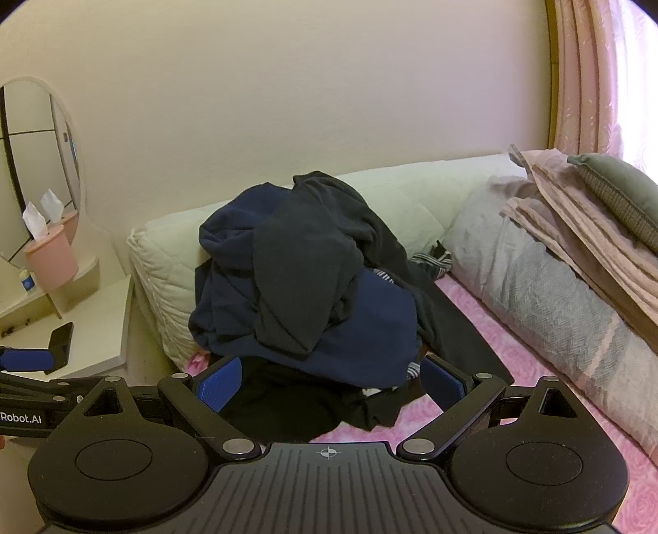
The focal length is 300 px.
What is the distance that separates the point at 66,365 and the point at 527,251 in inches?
44.68

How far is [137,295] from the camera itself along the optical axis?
0.772 meters

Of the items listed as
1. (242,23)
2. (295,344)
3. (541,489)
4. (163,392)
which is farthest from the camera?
(242,23)

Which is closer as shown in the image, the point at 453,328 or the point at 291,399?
the point at 291,399

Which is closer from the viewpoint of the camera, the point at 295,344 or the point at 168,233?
the point at 295,344

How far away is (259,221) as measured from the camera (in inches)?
21.37

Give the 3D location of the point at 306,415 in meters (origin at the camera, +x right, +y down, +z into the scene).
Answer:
(-0.029, 0.215, 0.469)

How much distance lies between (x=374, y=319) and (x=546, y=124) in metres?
1.572

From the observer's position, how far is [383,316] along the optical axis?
51.9 centimetres

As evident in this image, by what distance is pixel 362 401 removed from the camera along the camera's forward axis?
19.76 inches

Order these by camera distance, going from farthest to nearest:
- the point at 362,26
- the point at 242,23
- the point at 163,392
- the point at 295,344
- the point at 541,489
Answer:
1. the point at 362,26
2. the point at 242,23
3. the point at 295,344
4. the point at 163,392
5. the point at 541,489

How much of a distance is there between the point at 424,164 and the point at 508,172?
0.383m

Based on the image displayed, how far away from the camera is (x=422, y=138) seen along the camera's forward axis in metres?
0.982

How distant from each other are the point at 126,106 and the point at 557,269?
1.204 m

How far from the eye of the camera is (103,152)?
63.3cm

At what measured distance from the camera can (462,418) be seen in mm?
66

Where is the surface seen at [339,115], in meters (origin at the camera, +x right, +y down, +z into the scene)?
(0.044, -0.511, 0.847)

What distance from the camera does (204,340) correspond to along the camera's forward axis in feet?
1.933

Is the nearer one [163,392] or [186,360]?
[163,392]

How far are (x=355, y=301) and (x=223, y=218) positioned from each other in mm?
291

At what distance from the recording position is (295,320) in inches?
17.47

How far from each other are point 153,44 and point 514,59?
1433mm

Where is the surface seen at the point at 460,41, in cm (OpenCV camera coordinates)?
(51.9, -92.6, 82.6)
